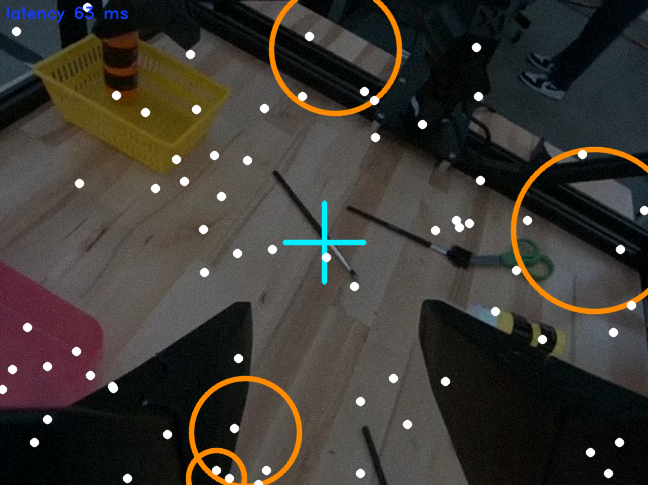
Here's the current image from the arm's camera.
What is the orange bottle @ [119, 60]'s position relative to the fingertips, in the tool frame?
You'd move 19.1 centimetres to the left, 8.1 centimetres up and 36.2 centimetres forward.
